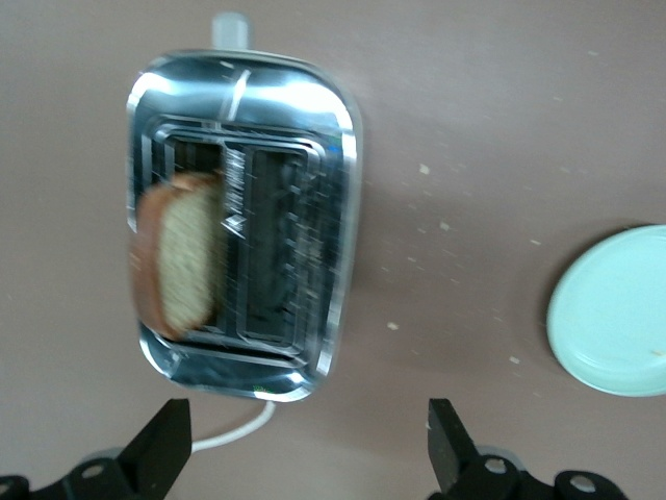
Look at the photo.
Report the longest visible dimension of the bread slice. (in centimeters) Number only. 11.3
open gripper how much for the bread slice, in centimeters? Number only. 6.5
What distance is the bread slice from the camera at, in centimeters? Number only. 25.9
